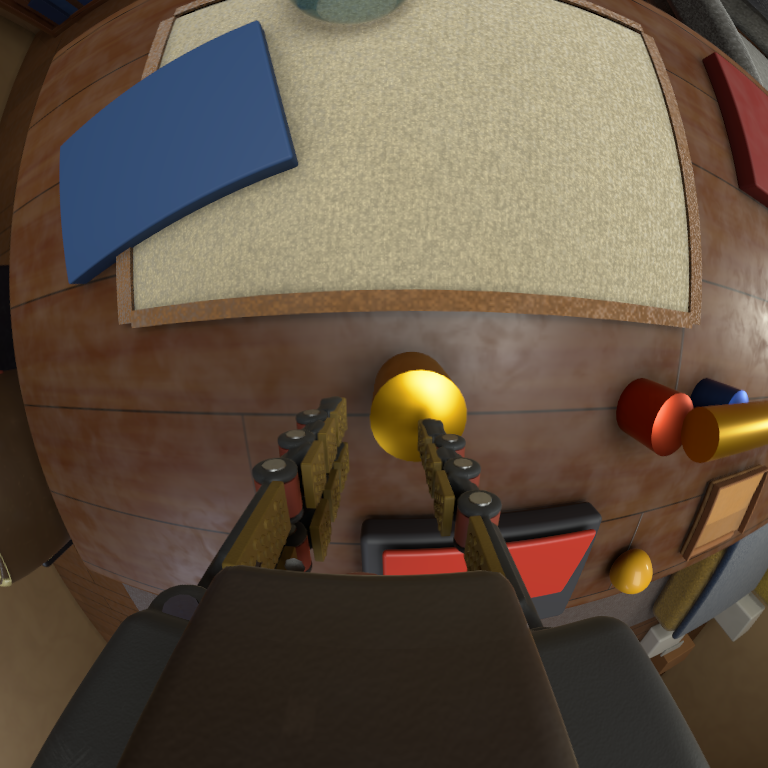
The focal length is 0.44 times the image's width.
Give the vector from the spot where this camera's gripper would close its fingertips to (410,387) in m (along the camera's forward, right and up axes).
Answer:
(0.031, 0.016, 0.031)

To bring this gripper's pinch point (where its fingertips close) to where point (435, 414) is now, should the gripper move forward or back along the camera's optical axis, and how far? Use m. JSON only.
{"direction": "forward", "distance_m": 0.034}

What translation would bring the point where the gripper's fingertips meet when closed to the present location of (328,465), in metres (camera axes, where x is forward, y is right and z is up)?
(-0.032, -0.022, 0.000)

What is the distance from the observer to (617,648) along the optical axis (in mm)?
31

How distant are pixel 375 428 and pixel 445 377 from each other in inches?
2.07

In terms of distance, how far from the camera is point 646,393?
0.24 m

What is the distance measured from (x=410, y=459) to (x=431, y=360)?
0.07 metres

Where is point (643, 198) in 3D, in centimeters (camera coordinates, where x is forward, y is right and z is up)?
(21.6, 24.3, 17.4)

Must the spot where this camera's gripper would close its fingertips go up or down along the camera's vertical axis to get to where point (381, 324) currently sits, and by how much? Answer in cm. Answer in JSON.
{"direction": "up", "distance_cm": 8.0}

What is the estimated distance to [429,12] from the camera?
0.17 m

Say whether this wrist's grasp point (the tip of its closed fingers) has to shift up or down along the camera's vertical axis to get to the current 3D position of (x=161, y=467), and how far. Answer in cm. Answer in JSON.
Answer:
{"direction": "down", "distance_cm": 5.6}

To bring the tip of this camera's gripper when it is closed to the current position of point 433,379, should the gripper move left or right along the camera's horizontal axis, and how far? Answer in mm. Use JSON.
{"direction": "right", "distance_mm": 30}

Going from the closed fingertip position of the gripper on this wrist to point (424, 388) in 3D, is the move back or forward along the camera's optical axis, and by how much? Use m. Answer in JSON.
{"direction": "forward", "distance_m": 0.031}

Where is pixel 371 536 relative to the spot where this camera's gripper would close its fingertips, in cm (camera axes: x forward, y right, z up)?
(10.6, -1.0, -9.9)

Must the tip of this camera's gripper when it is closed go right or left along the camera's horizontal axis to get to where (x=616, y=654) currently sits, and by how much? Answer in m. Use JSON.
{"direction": "right", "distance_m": 0.035}

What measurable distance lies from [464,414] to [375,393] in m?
0.06

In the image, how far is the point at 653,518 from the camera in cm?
31.3

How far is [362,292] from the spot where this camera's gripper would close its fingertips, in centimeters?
12.7

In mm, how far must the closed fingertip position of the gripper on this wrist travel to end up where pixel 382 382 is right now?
55

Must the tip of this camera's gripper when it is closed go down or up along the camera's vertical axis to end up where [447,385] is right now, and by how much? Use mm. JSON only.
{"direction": "up", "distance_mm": 32}
